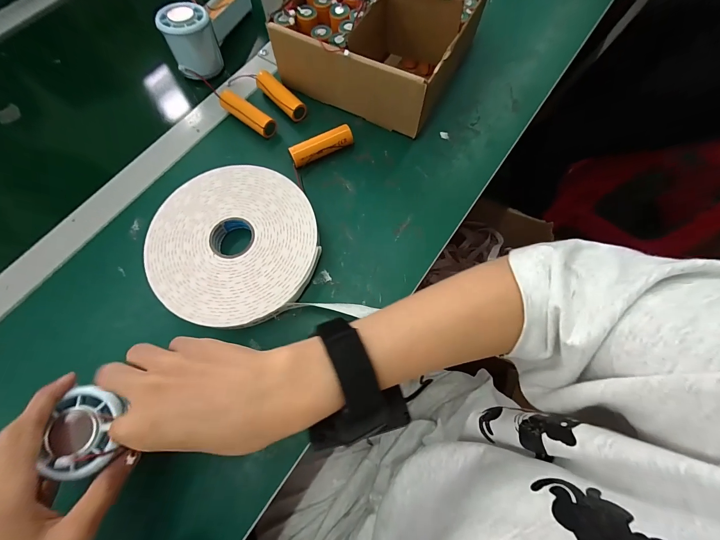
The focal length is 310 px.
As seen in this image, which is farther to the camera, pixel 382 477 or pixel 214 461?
pixel 382 477

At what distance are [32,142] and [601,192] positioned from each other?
1409 mm

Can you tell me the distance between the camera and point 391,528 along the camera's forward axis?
0.984ft

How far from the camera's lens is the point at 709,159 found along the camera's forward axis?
70.4 centimetres

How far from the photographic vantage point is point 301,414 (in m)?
0.18

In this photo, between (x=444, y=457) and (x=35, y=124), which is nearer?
(x=444, y=457)

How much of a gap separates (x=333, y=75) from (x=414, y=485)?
42.4 centimetres

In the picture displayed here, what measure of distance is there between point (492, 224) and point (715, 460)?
82.1cm

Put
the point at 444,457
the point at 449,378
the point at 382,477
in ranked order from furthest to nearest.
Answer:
the point at 449,378
the point at 382,477
the point at 444,457

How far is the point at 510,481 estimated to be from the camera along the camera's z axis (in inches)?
7.53

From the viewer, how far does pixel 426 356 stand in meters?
0.19

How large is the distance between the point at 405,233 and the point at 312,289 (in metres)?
0.11

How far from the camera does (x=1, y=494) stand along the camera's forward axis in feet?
0.57

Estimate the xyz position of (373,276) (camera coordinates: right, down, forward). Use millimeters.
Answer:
(14, 6, 311)

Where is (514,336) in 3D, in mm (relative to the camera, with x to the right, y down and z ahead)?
(95, 41, 192)

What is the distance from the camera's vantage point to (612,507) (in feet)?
0.48

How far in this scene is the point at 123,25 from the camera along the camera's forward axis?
567 millimetres

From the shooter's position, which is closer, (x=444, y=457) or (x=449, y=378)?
(x=444, y=457)

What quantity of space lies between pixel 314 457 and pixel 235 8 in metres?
0.59

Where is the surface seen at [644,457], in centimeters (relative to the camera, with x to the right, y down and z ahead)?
(12.6, 8.3, 13.9)

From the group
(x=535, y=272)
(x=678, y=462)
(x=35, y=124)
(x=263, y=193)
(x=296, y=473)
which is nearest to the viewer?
(x=678, y=462)

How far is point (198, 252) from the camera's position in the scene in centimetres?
29.7

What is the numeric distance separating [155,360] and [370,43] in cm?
36.2
